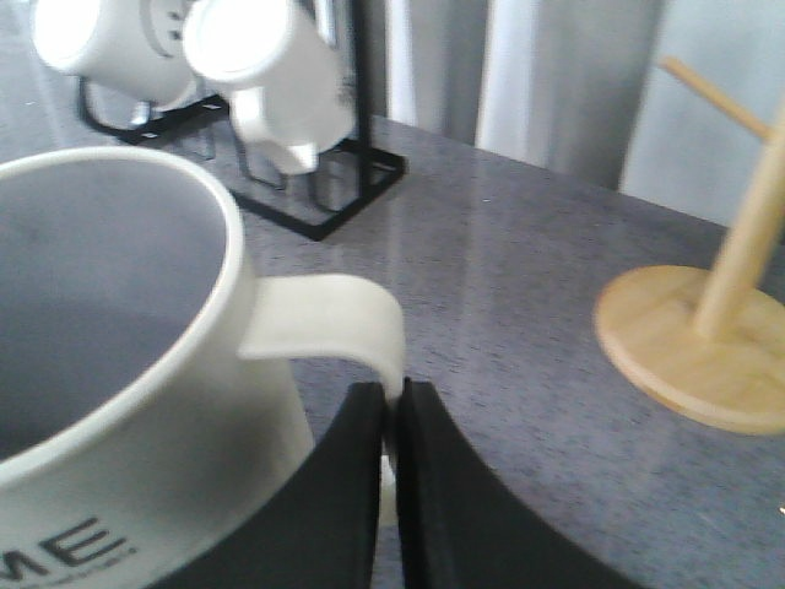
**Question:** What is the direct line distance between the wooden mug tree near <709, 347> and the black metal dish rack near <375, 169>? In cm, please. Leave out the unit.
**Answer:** 29.5

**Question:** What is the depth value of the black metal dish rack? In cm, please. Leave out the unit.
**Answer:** 52.9

